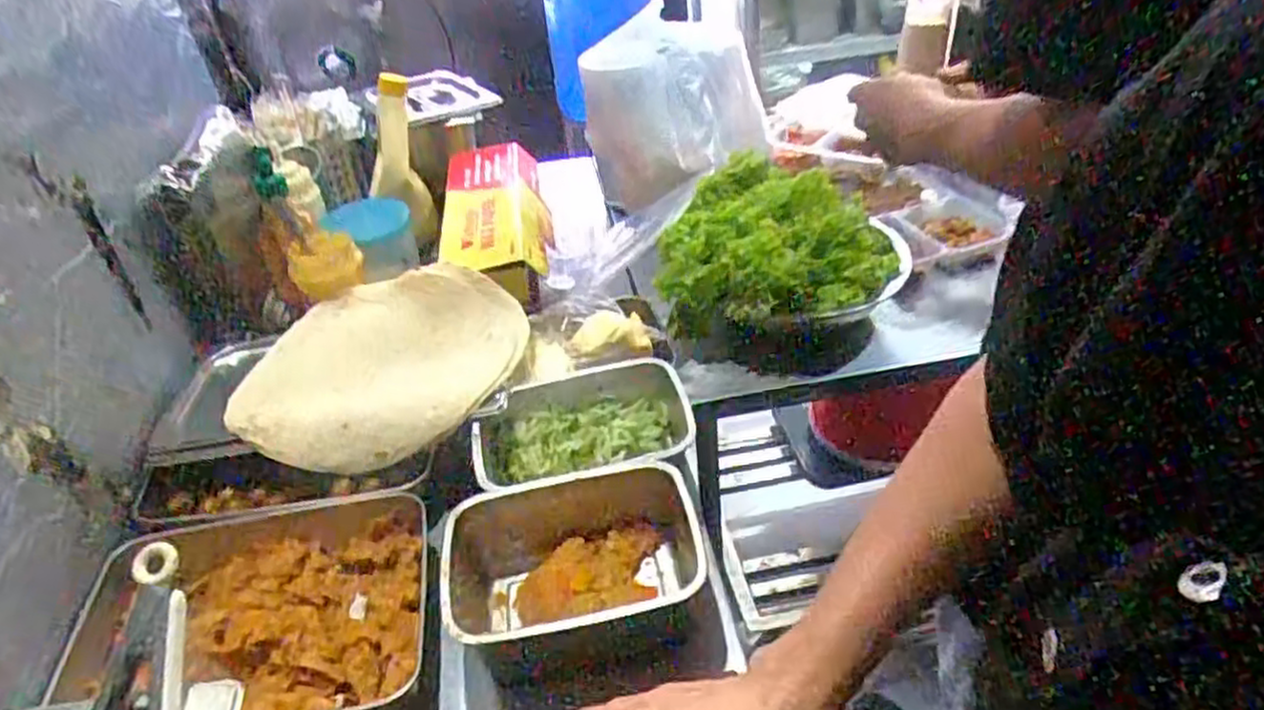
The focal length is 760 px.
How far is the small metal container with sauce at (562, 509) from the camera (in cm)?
57.5
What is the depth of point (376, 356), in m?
0.718
